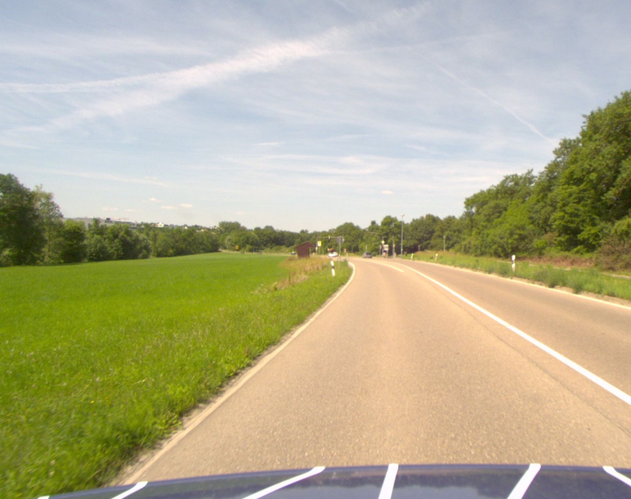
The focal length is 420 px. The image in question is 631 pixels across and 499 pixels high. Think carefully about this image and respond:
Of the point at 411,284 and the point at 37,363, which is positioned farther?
the point at 411,284

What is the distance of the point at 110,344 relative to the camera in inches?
356

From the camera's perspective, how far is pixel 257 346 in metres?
7.14

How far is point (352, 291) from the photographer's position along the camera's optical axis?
1759 cm

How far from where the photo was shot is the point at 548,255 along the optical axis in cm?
3266

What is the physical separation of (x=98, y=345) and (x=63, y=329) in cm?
400

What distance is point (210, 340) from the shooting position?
8361 mm

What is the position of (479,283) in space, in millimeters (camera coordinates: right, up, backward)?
(8087, -1627, -19235)

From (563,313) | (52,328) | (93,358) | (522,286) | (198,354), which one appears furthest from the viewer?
(522,286)

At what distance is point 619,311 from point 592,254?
56.4 feet

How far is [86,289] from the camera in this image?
26592 millimetres

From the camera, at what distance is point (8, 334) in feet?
38.4

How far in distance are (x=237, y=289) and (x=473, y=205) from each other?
53.7 metres

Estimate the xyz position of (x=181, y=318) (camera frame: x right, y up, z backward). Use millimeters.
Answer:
(-3693, -2024, -13183)

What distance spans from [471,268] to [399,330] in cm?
2358

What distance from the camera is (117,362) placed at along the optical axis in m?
7.04

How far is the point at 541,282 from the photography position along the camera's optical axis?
52.6ft

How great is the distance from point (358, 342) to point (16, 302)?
55.6 feet

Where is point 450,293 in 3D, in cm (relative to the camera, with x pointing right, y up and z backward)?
(518, -166, -1503)

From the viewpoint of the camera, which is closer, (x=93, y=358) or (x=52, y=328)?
(x=93, y=358)

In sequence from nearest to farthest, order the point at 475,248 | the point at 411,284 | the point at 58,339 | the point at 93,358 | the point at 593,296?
the point at 93,358 < the point at 58,339 < the point at 593,296 < the point at 411,284 < the point at 475,248

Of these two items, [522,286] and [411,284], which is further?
[411,284]

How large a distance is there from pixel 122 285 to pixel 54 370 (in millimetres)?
23978
